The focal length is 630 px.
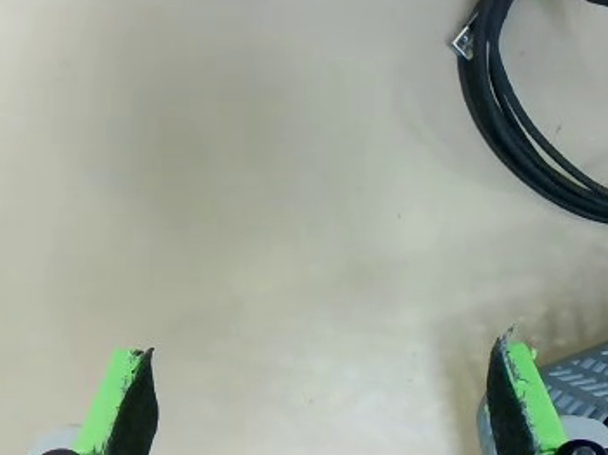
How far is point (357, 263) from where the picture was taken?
0.301 m

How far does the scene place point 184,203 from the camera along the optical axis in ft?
0.964

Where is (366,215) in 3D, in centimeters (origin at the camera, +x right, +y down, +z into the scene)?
(3.0, -0.6, 30.1)

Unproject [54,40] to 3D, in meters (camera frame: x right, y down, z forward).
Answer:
(-0.125, -0.091, 0.286)

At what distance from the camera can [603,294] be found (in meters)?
0.313

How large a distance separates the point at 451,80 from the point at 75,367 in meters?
0.236

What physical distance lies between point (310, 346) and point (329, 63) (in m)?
0.138

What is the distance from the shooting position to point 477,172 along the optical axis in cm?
30.5

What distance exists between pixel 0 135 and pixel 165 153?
0.086 m

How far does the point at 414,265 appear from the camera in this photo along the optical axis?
0.996 ft

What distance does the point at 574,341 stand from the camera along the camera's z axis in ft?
1.024

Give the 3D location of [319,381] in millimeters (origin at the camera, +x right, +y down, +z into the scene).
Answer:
(7, 76, 301)

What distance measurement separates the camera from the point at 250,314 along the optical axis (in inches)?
11.73

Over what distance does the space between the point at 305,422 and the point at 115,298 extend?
0.111 metres

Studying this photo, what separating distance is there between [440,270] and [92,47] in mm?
204

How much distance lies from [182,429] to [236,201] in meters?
0.116

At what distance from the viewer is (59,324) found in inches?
11.44

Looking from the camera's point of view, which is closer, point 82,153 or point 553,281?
point 82,153

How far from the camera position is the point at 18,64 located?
0.933 feet
